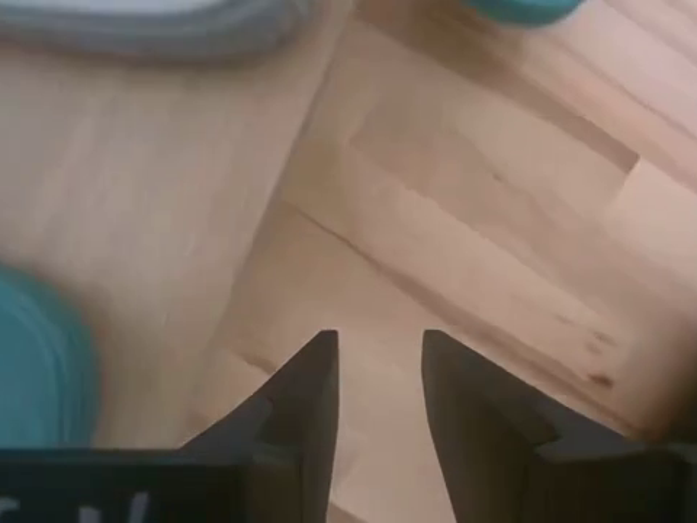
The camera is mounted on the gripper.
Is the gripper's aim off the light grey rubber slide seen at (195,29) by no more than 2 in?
No.

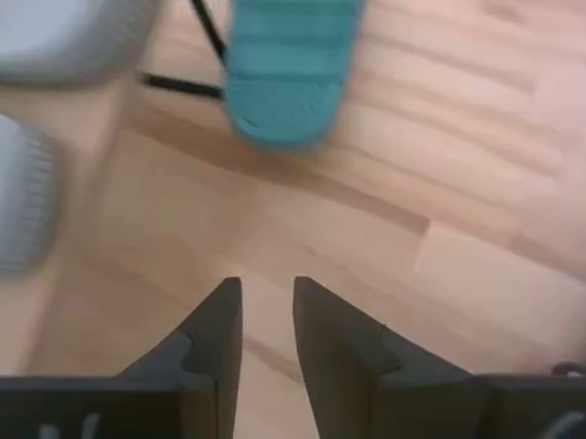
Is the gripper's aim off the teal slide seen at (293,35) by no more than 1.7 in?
No.

